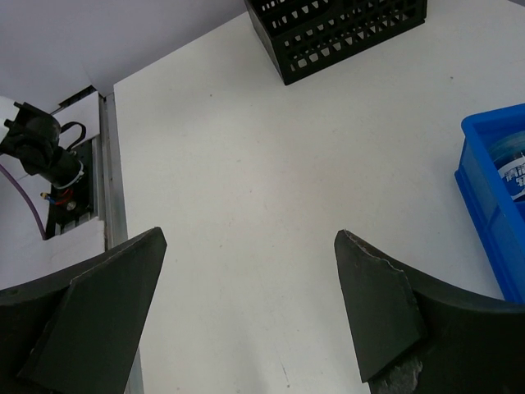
Question: Say the depth of the blue tray seen at x=498, y=217.
Answer: roughly 0.277 m

Question: left or right for the blue tray seen at x=498, y=217
Answer: right

